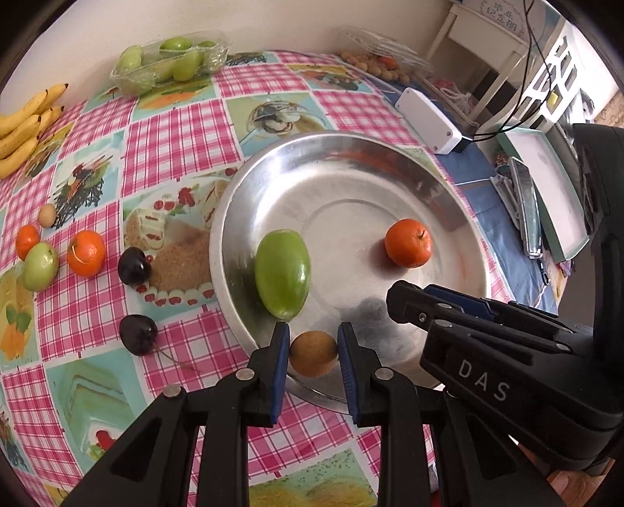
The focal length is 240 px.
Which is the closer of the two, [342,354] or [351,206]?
[342,354]

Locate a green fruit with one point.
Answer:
[40,266]

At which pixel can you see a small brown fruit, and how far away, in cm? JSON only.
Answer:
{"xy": [313, 353], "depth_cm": 11.2}

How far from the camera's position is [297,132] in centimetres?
23.3

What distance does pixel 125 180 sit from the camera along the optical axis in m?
0.17

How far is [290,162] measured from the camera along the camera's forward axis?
18.9 cm

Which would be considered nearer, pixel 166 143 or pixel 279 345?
pixel 279 345

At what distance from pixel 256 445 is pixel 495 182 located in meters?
0.49

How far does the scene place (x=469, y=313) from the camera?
123 mm

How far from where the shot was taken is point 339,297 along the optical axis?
0.18 meters

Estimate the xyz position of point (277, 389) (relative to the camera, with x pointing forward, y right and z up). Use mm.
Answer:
(76, -12, -42)

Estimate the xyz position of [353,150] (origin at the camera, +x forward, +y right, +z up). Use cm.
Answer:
(20.9, 4.1, 11.3)

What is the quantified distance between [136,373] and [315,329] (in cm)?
13.6

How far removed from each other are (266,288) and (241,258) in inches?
1.25

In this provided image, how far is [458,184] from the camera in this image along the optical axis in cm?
27.0

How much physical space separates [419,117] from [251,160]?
0.28 meters

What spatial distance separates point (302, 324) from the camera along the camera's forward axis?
0.538 ft

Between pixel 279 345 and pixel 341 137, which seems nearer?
pixel 279 345

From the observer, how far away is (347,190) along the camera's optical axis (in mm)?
214

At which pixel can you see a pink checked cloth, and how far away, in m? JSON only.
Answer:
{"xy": [172, 140], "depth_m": 0.195}
